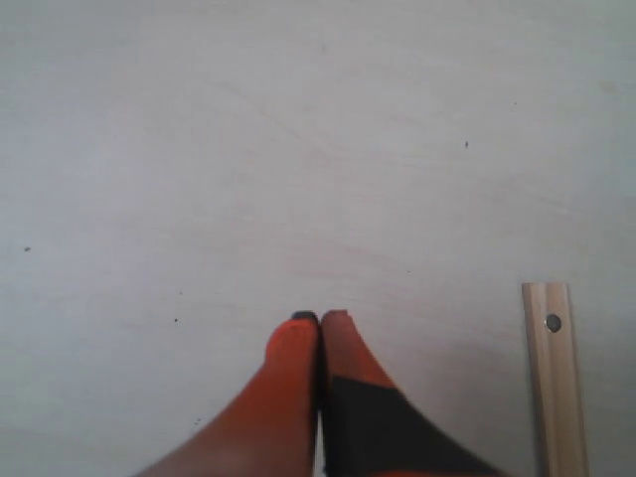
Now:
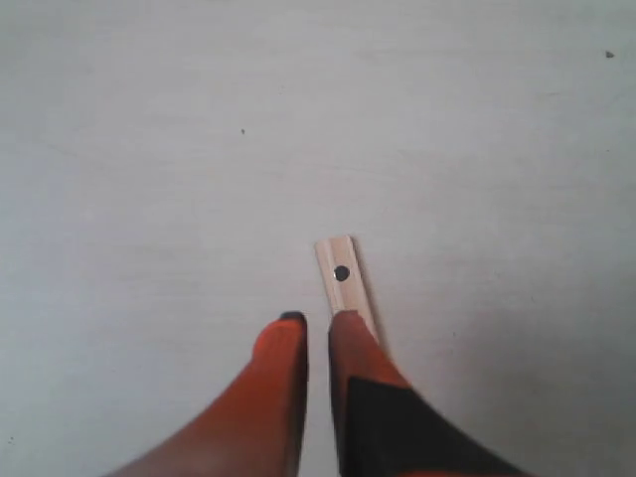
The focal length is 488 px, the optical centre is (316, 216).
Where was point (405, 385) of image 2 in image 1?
on the gripper
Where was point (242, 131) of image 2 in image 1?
[464, 145]
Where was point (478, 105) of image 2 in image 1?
out of view
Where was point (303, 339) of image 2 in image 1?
on the gripper
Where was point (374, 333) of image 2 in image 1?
[575, 395]
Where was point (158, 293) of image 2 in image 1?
[357, 300]
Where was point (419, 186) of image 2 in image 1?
out of view
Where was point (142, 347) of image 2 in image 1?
hidden
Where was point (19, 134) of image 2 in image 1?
[246, 105]
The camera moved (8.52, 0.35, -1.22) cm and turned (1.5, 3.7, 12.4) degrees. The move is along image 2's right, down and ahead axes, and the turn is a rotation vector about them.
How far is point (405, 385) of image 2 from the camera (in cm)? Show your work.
Same point in image 1: it moves with the camera, so can't triangulate
Estimated depth ≈ 8.4 cm
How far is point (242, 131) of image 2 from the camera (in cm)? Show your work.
Same point in image 1: (464, 145)
Lens distortion: small
Corrected for the turn = (464, 145) rotated by (-1.5, -3.7, -12.4) degrees = (413, 133)
Parallax in x = 413 − 242 = 171 px
Pixels from centre = 413 − 316 = 97 px
Depth = (focal length × move right − pixels from centre × move ahead) ÷ parallax = (488 × 8.52 − 97 × (-1.22)) ÷ 171 = (4157.76 − (-118.34)) ÷ 171 = 4276.1 ÷ 171 = 25.0 cm
